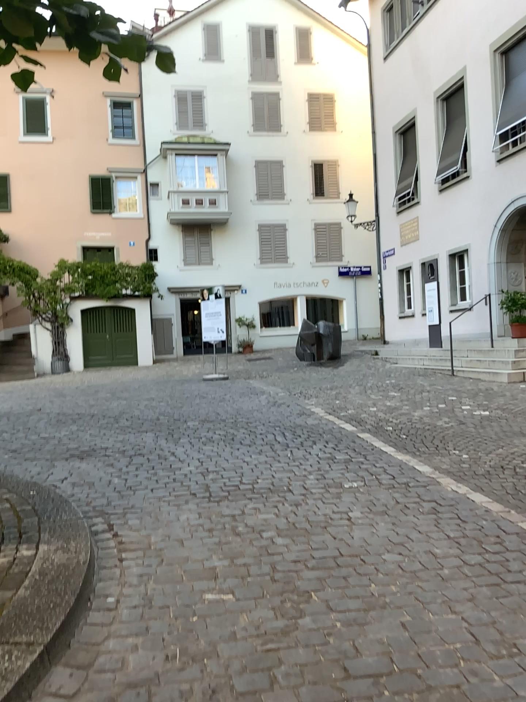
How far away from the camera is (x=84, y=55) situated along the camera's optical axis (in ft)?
9.97

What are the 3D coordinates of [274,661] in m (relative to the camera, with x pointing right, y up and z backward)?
(0.05, -1.25, -2.29)

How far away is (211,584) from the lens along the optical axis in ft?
9.59

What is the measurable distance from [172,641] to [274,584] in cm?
68

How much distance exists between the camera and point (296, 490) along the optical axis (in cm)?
452

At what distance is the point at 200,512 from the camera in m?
4.02

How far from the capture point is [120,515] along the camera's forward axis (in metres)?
3.94

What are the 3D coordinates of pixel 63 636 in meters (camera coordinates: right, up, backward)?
(-0.81, -1.20, -2.38)

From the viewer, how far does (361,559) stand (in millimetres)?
3254

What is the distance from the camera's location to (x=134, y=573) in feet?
9.95

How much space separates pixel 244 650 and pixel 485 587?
1.35 metres

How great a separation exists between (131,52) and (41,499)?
115 inches

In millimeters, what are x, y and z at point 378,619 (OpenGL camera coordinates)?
(519, -1234, -2602)

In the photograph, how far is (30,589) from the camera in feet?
8.70

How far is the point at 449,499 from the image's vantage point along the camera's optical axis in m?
4.34
